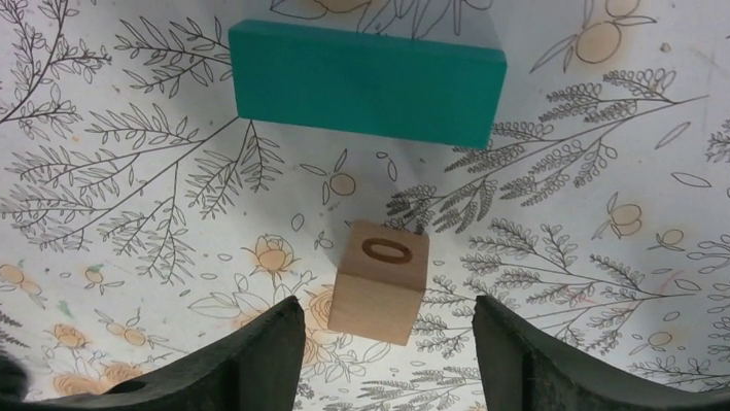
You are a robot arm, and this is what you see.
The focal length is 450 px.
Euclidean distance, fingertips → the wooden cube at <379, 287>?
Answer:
About 0.007 m.
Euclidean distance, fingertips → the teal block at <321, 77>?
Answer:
About 0.074 m.
